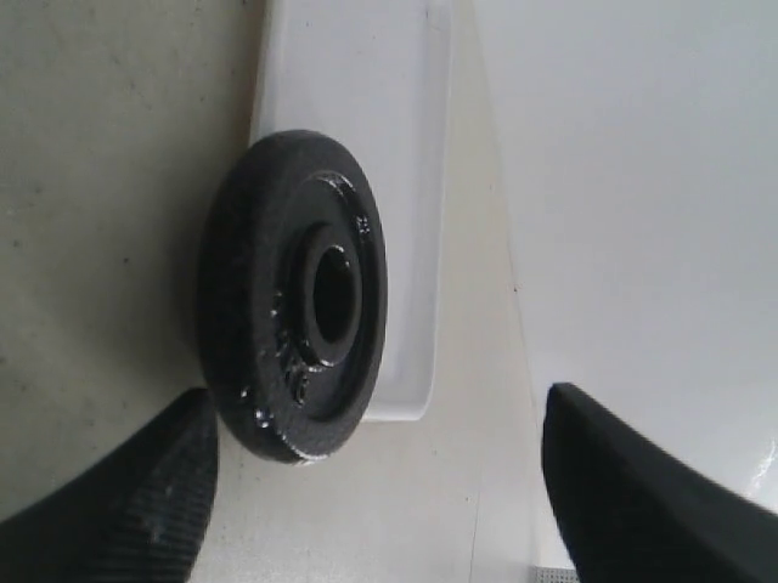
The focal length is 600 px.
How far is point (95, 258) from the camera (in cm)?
12.1
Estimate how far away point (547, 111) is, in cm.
58.8
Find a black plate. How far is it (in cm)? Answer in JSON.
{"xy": [299, 292], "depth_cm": 14.9}
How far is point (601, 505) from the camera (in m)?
0.094
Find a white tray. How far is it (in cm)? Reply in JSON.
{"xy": [353, 85], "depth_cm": 24.3}
